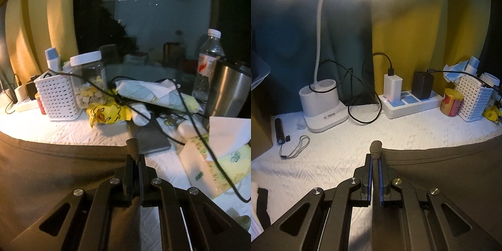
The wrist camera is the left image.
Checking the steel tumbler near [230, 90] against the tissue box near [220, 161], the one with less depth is the tissue box.
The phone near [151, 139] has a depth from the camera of 8.0 inches.
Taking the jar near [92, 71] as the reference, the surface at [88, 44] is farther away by 6.4 inches.
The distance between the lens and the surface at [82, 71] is 7.6 inches.
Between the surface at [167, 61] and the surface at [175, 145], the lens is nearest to the surface at [175, 145].
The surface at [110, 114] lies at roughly 8.8 inches from the camera.
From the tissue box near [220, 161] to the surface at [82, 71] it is 10.0 inches.
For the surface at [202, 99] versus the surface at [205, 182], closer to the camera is the surface at [205, 182].
